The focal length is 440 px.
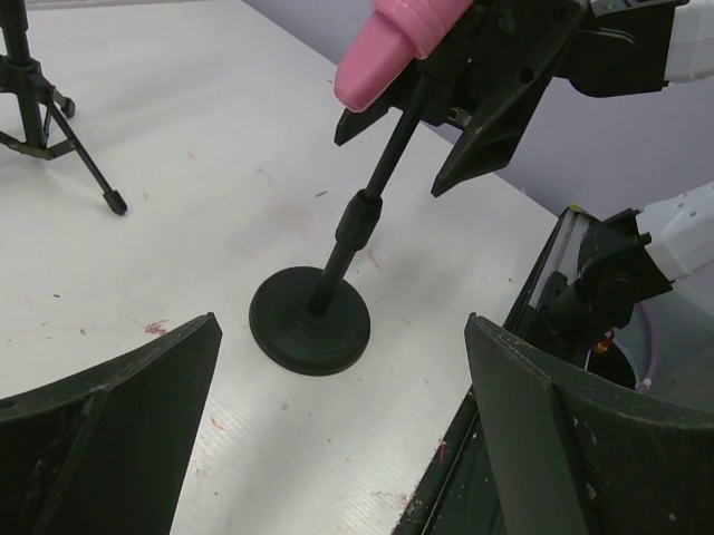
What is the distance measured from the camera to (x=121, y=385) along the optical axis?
90 mm

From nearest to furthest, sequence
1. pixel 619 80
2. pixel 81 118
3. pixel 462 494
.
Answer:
pixel 619 80, pixel 462 494, pixel 81 118

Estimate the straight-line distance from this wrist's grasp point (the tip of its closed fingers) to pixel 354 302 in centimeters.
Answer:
26.8

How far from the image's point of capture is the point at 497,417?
0.386ft

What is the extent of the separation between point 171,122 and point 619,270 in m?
0.508

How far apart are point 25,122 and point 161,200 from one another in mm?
122

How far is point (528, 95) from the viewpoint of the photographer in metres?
0.248

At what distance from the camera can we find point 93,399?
8.1cm

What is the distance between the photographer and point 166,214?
0.420 meters

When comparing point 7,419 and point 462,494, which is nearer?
point 7,419

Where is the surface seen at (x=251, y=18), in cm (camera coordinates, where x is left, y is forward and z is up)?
(19.4, 77.5, 45.6)

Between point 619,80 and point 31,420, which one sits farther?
point 619,80

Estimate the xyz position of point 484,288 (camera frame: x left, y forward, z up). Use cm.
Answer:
(-14.8, 52.0, -1.8)

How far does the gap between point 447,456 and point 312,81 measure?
1.940 feet

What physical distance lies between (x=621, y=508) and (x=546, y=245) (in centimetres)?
62.0

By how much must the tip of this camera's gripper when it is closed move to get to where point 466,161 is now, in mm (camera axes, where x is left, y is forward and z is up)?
(-67, 100, 83)

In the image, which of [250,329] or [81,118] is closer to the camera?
[250,329]

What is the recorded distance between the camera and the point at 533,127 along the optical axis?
699 mm

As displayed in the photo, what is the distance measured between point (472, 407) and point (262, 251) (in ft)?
0.818

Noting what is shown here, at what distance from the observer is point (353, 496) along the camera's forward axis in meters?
0.313

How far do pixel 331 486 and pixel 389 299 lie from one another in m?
0.195

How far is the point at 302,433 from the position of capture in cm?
33.0

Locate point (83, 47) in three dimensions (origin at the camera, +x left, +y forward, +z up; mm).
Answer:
(349, 545, 284)

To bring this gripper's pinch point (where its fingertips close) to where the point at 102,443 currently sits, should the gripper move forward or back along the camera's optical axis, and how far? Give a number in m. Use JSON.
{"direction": "back", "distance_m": 0.066}

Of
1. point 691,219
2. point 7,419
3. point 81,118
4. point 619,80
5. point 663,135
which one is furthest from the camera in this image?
point 663,135

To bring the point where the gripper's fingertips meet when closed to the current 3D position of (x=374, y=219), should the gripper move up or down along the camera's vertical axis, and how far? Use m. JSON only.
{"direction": "up", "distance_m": 0.056}

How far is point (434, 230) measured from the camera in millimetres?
558
